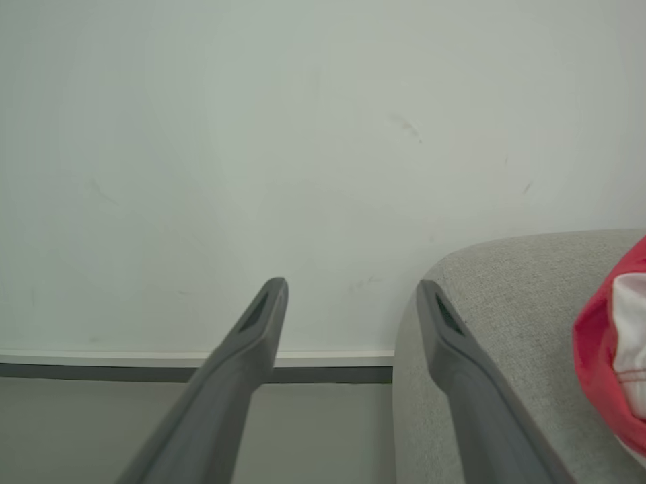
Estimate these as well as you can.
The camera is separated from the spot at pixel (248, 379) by 7.9 cm.
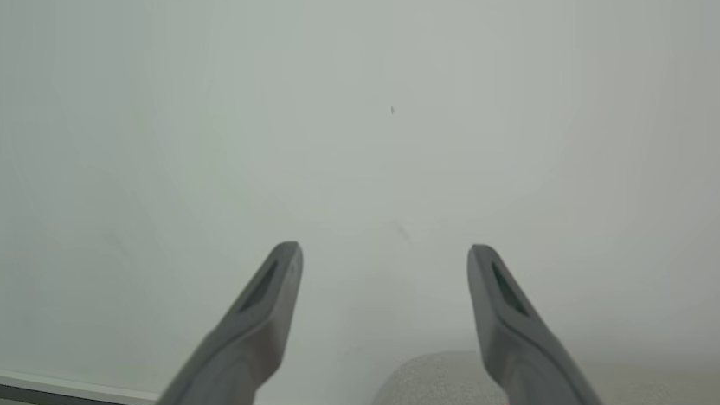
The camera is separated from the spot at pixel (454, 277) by 59.2 cm.
